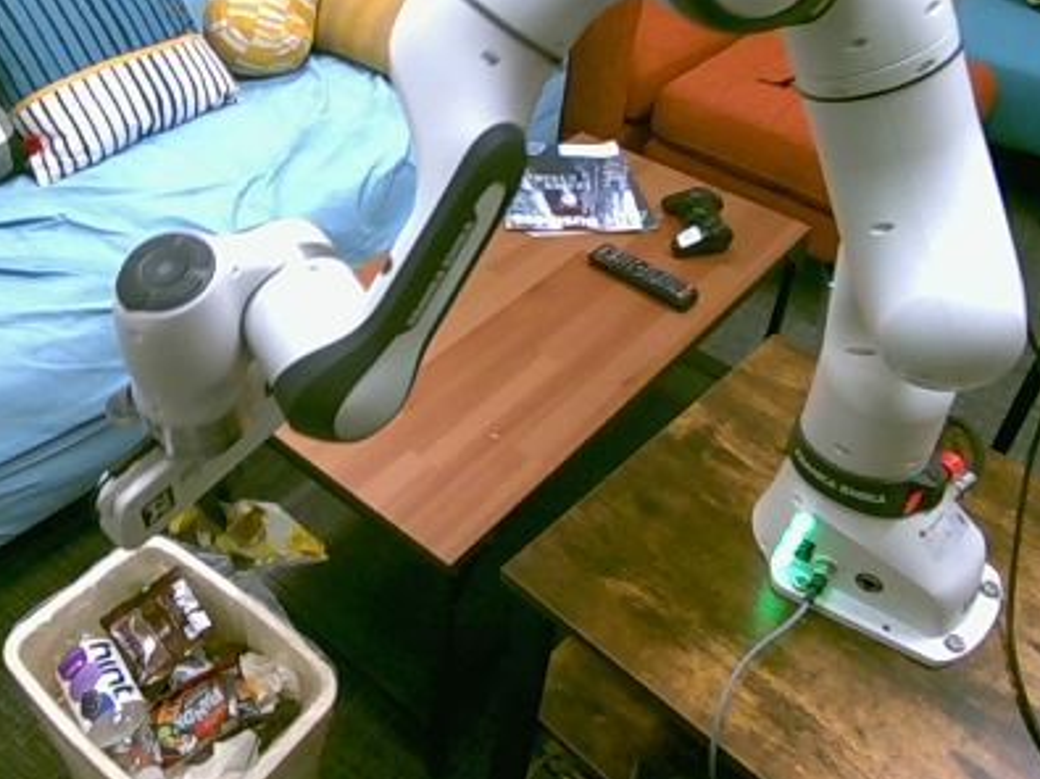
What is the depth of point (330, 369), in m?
0.70
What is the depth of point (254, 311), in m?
0.76
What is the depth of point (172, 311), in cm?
70.4
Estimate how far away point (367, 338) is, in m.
0.70
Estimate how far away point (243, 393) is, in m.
0.81
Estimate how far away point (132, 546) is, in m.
0.83
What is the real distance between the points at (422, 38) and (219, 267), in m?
0.21
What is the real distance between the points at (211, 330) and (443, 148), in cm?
20.4
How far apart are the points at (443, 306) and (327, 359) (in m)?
0.09
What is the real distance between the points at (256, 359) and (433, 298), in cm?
14.0
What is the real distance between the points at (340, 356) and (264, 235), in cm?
13.6
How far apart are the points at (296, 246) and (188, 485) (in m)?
0.23
